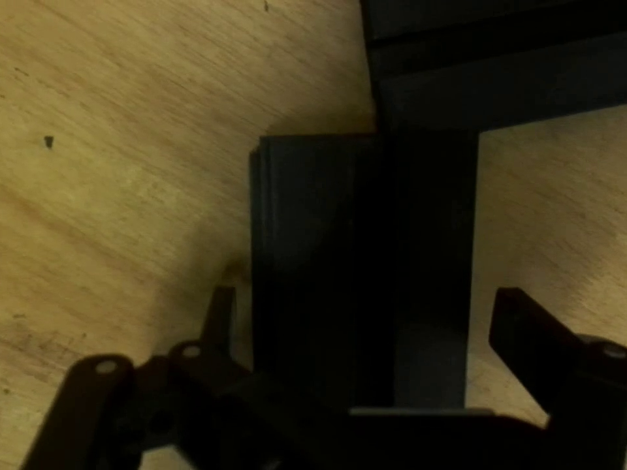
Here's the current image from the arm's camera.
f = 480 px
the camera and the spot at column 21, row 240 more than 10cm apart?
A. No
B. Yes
B
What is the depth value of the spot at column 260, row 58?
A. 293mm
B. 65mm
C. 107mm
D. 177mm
D
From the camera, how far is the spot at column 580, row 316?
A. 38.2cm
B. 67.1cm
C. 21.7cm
C
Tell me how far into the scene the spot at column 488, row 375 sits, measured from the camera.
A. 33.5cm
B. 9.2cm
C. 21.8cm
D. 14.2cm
C
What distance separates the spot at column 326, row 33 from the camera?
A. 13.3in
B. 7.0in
B
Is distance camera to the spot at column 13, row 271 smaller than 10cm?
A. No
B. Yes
A
